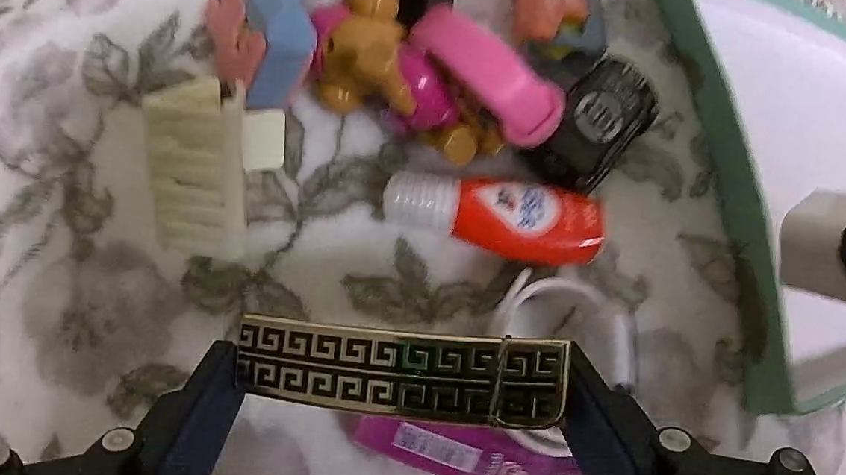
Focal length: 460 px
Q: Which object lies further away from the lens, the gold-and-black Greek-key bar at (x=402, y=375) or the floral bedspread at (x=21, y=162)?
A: the floral bedspread
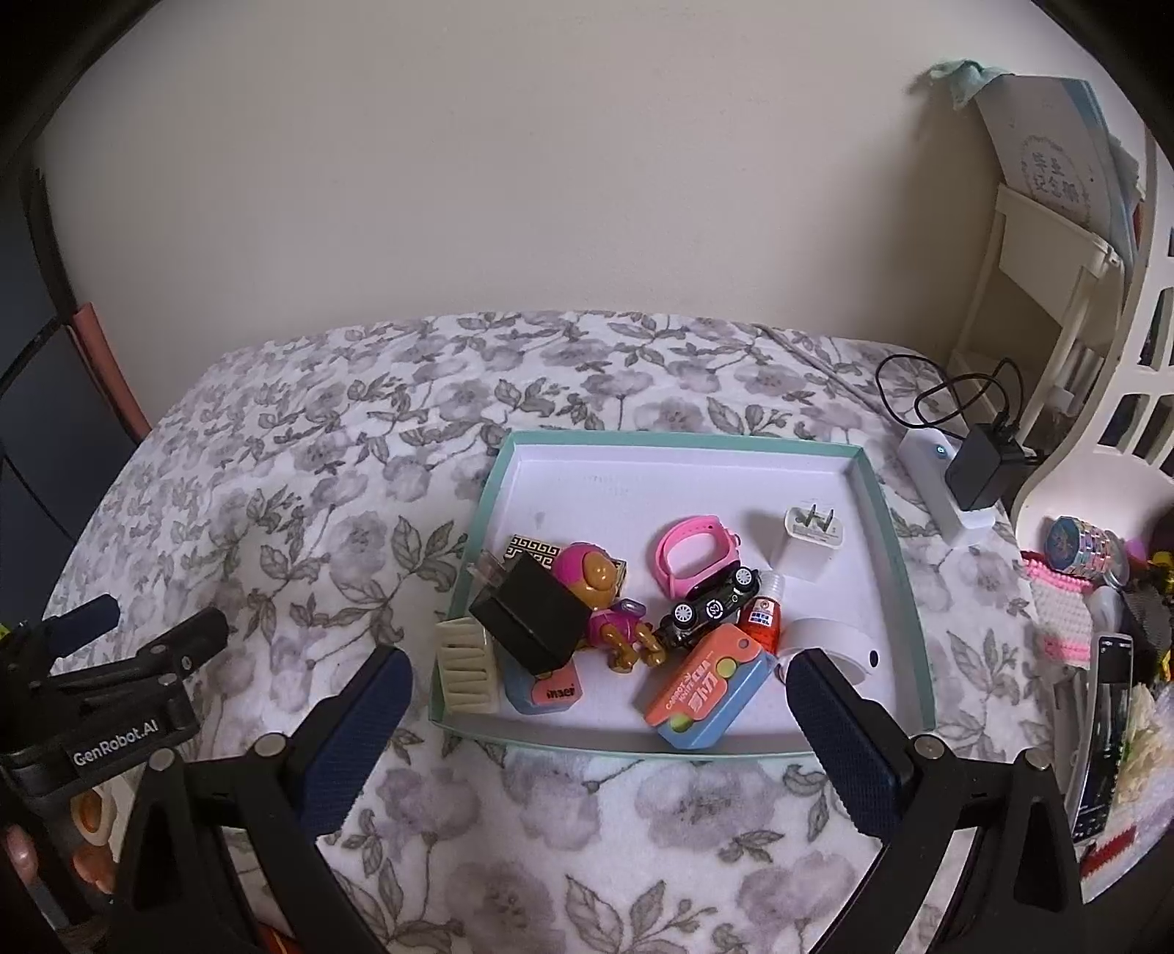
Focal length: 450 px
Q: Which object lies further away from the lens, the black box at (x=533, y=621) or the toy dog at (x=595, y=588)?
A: the toy dog
